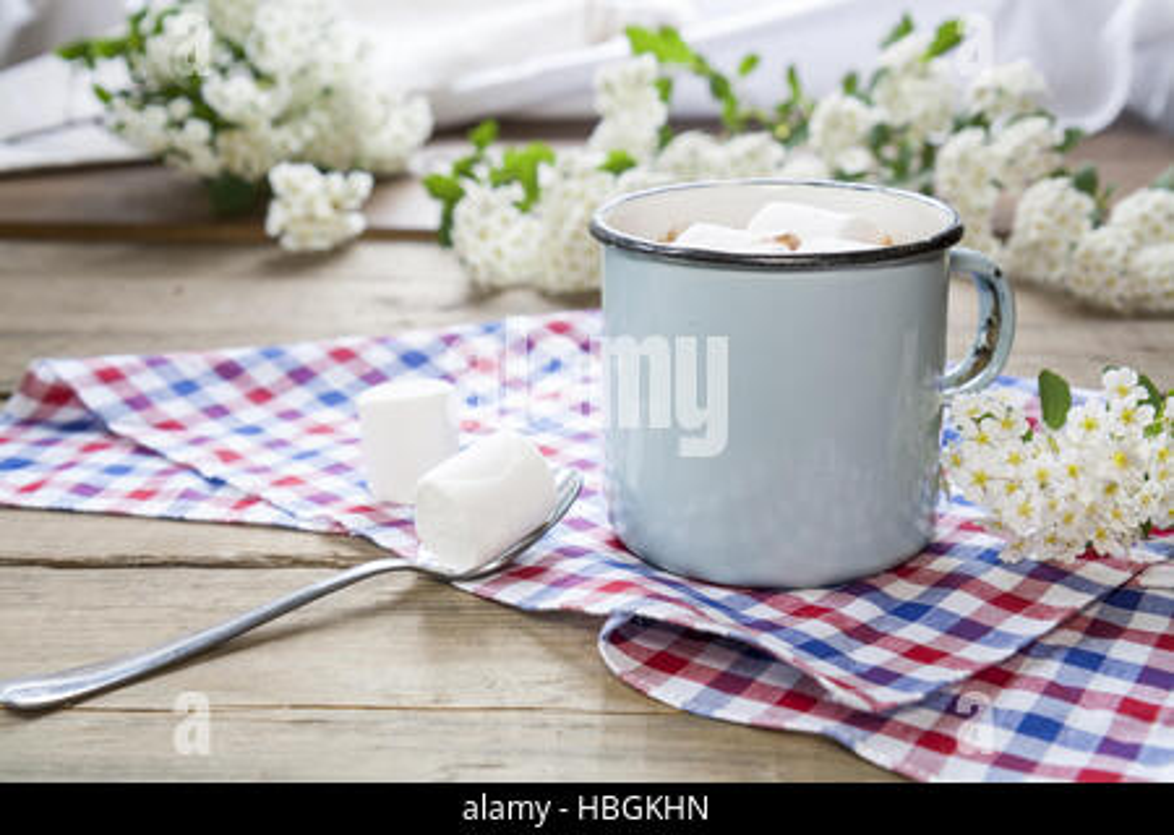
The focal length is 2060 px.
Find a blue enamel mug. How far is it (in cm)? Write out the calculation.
Position in the image: (781, 384)
Edges: (666, 567), (901, 191)
Size in pixels = √((901 - 666)² + (567 - 191)²) = 443 px
Actual size ≈ 9.5 cm
Depth = focal length × actual size / size in pixels = 2060 × 9.5 / 443 = 44.2 cm
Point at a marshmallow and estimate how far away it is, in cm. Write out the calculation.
Position in the image: (483, 502)
Edges: (421, 551), (541, 455)
Size in pixels = √((541 - 421)² + (551 - 455)²) = 154 px
Actual size ≈ 3.5 cm
Depth = focal length × actual size / size in pixels = 2060 × 3.5 / 154 = 46.8 cm
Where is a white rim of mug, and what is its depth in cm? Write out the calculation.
Position in the image: (776, 259)
Edges: (590, 230), (961, 233)
Size in pixels = √((961 - 590)² + (233 - 230)²) = 371 px
Actual size ≈ 8.2 cm
Depth = focal length × actual size / size in pixels = 2060 × 8.2 / 371 = 45.5 cm
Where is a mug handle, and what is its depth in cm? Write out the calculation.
Position in the image: (987, 324)
Edges: (977, 390), (984, 257)
Size in pixels = √((984 - 977)² + (390 - 257)²) = 133 px
Actual size ≈ 3.1 cm
Depth = focal length × actual size / size in pixels = 2060 × 3.1 / 133 = 48.0 cm
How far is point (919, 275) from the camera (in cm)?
43.9
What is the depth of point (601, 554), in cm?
47.4
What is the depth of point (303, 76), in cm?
81.0
